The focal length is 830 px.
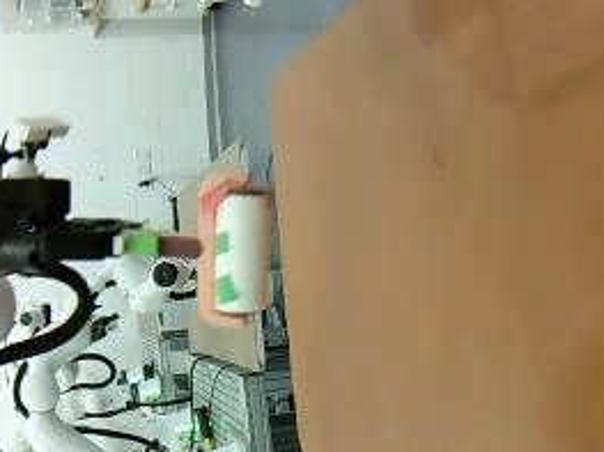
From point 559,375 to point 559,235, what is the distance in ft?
0.35

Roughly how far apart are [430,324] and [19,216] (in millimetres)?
418

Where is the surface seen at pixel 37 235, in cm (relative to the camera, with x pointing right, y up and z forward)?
(-25.3, -0.7, 76.8)

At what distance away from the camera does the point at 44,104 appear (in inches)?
166.53

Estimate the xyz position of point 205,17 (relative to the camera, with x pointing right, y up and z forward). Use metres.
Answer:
(-0.610, 1.260, 4.941)

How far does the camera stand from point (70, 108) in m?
4.27

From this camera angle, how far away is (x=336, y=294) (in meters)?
1.12

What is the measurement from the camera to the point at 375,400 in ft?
3.25

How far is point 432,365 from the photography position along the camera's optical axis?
81.9 cm

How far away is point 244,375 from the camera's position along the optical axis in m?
2.05

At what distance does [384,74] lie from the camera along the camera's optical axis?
914 millimetres

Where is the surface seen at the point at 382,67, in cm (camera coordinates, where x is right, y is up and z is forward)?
(8.7, 17.9, 92.3)

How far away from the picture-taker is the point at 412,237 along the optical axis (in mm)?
858

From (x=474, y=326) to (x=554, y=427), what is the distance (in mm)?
143

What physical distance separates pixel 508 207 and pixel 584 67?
0.497 ft

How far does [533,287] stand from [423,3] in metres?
0.33

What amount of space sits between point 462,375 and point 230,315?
222 millimetres

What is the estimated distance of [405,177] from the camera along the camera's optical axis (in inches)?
34.27
